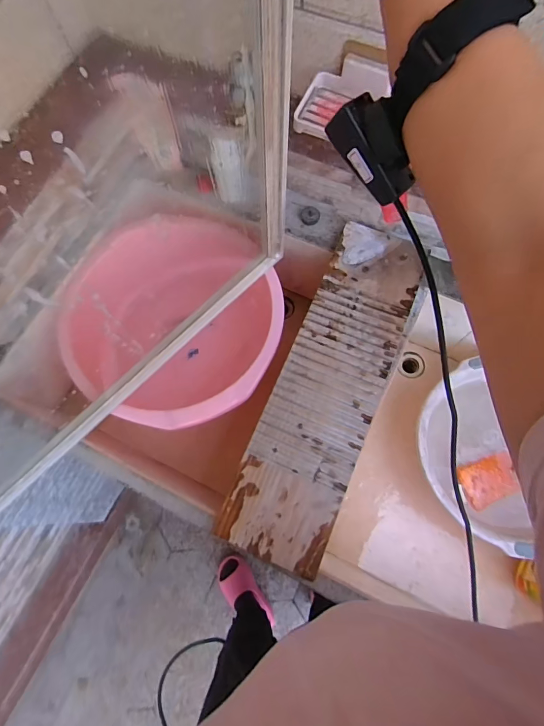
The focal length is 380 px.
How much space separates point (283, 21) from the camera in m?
0.349

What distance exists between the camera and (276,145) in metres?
0.470

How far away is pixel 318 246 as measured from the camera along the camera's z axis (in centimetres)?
72.3

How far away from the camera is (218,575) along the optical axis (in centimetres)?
125.2

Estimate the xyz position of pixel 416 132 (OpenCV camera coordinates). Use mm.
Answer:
(86, -136, 224)

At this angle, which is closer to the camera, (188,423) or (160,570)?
(188,423)

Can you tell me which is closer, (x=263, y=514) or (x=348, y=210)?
(x=263, y=514)

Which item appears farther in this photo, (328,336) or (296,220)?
(296,220)

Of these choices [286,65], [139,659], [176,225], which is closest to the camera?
[286,65]

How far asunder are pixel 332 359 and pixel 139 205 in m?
0.524

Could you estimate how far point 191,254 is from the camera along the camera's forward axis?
0.835m

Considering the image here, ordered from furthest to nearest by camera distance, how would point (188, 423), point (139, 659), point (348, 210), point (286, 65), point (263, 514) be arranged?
point (139, 659) → point (348, 210) → point (188, 423) → point (263, 514) → point (286, 65)

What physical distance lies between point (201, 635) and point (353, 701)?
1.209 metres

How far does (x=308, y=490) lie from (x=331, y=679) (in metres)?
0.340

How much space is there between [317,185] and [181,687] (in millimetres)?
1459

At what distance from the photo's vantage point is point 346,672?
222mm

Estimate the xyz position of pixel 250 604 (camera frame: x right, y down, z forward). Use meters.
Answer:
(-0.063, 0.710, 1.114)

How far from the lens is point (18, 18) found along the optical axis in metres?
0.494

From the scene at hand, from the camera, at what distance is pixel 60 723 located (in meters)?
1.121

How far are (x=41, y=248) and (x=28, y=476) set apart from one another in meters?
0.397

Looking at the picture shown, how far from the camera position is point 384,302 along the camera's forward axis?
0.656 m

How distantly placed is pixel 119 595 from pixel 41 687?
0.314m

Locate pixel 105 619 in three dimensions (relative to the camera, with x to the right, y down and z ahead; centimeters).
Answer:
(-53.7, 82.9, 122.5)
